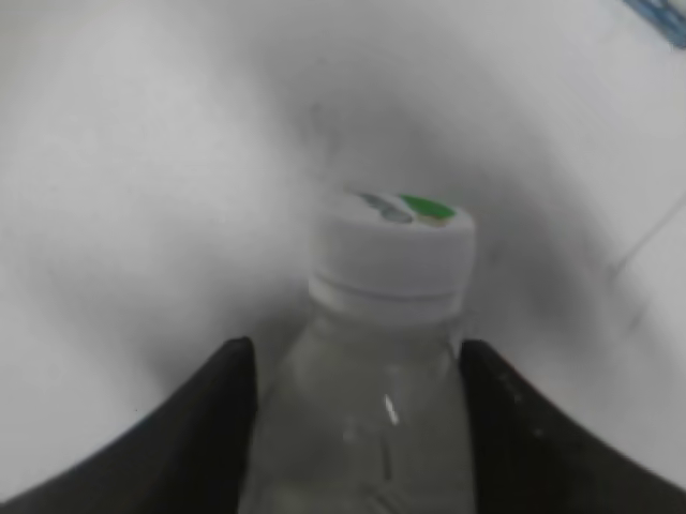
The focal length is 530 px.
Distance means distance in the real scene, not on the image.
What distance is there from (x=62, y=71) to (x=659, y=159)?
14.4 cm

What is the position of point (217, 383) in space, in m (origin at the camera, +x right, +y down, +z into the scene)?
(-0.023, 0.026, 0.095)

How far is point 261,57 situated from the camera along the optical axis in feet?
0.396

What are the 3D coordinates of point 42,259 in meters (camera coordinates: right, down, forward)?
(-0.073, 0.005, 0.130)

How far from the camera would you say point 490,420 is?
94 millimetres

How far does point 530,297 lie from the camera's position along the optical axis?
0.465ft

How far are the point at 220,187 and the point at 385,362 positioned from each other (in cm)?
5.7

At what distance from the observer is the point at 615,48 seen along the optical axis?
0.126m

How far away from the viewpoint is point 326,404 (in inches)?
4.68

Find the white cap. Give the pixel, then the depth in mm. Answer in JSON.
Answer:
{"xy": [392, 248], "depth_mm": 120}

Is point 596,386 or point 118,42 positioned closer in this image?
point 118,42

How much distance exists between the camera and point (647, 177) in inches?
5.31

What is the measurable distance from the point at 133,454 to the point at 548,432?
61mm

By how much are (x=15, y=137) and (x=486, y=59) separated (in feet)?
0.361

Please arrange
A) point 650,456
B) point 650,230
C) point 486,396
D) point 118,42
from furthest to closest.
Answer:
point 650,456, point 650,230, point 118,42, point 486,396

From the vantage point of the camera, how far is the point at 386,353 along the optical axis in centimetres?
12.2

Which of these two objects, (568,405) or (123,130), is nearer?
(123,130)

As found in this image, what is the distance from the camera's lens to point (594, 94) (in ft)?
0.421
